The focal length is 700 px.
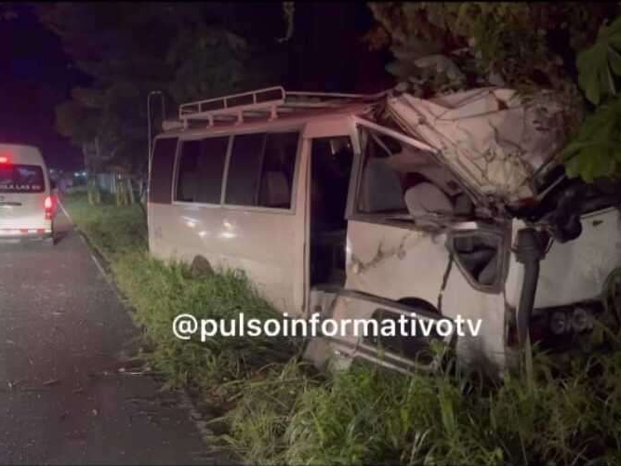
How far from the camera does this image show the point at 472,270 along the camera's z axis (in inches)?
177

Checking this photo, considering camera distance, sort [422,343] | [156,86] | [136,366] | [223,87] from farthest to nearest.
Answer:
[223,87] > [156,86] > [136,366] > [422,343]

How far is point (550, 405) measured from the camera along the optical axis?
4.05m

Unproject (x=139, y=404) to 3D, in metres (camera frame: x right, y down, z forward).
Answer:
(-1.30, 1.30, 5.30)

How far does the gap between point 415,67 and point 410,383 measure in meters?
2.63

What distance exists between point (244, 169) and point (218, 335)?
179 cm

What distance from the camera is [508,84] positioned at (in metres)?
4.96

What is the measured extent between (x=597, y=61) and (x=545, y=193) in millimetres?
1125

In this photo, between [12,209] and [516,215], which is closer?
[516,215]

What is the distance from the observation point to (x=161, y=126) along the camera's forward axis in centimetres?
997

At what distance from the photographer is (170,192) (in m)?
8.90

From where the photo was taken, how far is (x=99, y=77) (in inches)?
405

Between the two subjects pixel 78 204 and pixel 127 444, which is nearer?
pixel 127 444

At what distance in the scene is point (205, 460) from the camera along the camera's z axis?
4324mm

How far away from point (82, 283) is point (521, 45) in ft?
26.0

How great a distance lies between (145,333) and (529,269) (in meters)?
4.28

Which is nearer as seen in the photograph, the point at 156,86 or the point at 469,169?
the point at 469,169

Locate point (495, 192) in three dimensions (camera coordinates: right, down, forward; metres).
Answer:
(1.23, -0.27, 4.60)

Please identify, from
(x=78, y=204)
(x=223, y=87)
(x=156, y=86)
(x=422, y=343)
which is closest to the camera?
(x=422, y=343)

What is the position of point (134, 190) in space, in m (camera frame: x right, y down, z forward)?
(-6.25, -1.52, 24.74)

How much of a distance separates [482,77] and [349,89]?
8022mm

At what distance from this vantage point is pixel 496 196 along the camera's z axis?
457 cm

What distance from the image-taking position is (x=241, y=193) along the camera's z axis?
23.2ft
